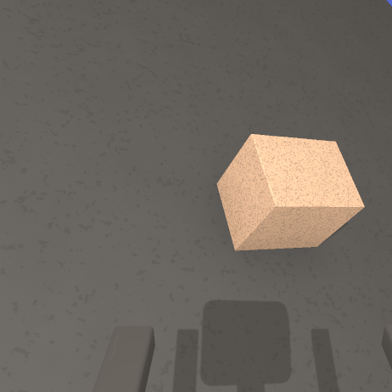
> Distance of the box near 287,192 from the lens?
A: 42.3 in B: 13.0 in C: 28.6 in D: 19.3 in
B
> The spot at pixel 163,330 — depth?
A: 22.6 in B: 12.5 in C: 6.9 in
B
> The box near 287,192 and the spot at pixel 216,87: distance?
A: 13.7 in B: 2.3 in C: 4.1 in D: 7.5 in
D
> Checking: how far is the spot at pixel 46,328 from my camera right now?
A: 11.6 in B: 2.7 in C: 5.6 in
A
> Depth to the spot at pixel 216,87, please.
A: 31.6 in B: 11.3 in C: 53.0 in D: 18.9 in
D
